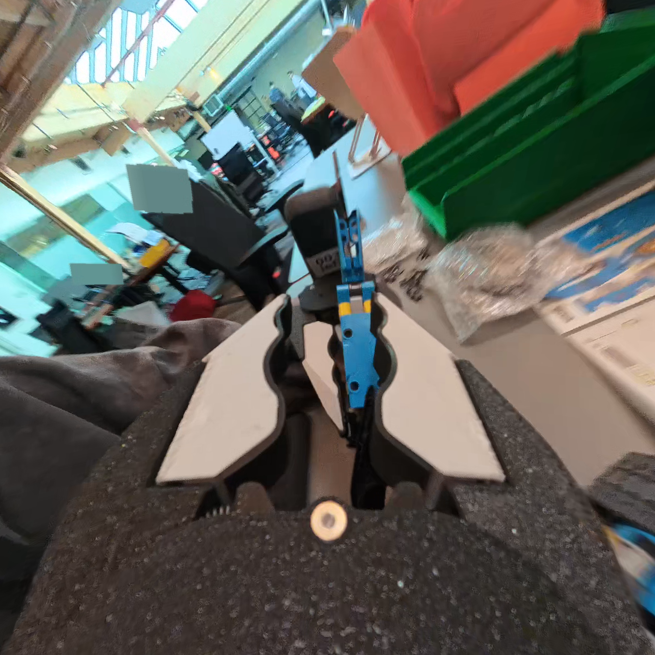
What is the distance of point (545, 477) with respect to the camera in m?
0.06

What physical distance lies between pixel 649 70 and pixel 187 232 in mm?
1206

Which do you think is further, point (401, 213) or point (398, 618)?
point (401, 213)

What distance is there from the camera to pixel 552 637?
0.128 feet

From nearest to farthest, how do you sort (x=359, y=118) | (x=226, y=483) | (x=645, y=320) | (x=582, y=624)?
(x=582, y=624), (x=226, y=483), (x=645, y=320), (x=359, y=118)

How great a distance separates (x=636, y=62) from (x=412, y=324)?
0.53 metres

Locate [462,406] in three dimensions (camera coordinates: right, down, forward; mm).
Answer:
(35, 20, 77)

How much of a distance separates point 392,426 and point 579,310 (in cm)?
30.0

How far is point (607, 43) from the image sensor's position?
383 millimetres

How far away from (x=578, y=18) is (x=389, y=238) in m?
0.39

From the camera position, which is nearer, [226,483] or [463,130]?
[226,483]

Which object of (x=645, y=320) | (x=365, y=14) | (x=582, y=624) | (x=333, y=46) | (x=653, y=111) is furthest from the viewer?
(x=333, y=46)

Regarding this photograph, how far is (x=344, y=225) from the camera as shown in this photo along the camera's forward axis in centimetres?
19.8

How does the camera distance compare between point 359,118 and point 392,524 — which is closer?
point 392,524

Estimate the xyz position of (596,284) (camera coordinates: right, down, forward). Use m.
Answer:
(0.255, -0.041, 0.282)

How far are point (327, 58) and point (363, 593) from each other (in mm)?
1154

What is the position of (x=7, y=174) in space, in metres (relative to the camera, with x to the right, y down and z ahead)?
(-4.411, -2.113, 4.257)

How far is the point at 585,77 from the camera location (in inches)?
17.07

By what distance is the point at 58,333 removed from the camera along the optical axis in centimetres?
198.7

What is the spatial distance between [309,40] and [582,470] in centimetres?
676.2

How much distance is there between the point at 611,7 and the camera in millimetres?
599

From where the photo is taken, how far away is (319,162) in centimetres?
147.5

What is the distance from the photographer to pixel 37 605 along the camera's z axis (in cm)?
4.6
